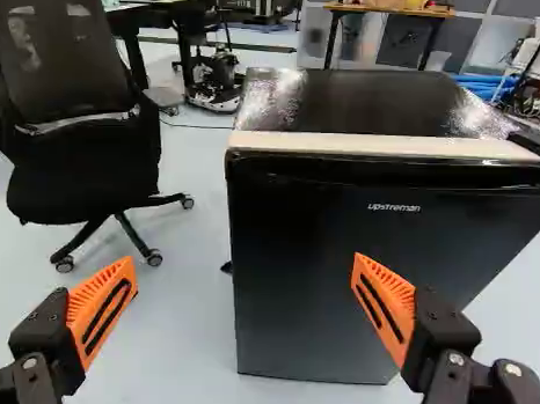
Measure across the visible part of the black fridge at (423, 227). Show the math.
Real size ≈ 45.4 cm
Edge pixels: (231, 225), (539, 229)
Size in pixels = √((539 - 231)² + (229 - 225)²) = 308 px
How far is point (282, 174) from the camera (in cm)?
37.1
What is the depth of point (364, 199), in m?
0.38
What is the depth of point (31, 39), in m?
0.78
